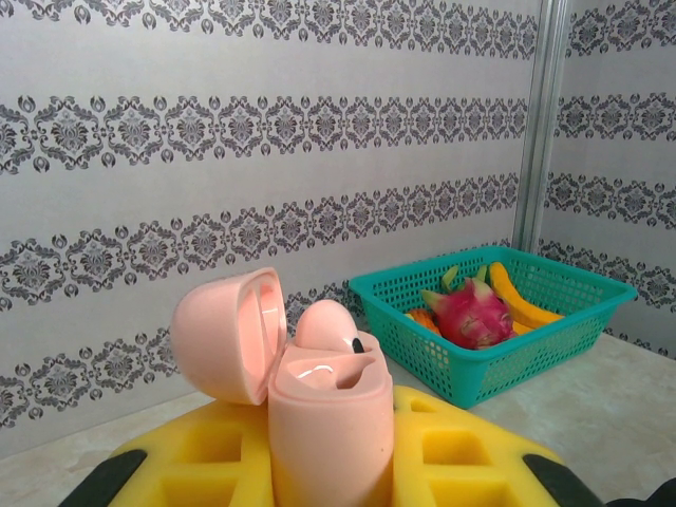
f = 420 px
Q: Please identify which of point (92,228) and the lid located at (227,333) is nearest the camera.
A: lid located at (227,333)
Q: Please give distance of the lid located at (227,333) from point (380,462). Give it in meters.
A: 0.031
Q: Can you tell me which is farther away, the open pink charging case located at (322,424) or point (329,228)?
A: point (329,228)
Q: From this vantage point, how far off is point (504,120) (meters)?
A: 0.752
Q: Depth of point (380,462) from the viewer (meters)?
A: 0.063
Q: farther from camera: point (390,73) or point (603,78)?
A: point (603,78)
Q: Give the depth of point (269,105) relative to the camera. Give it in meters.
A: 0.514
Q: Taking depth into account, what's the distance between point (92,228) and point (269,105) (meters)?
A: 0.250
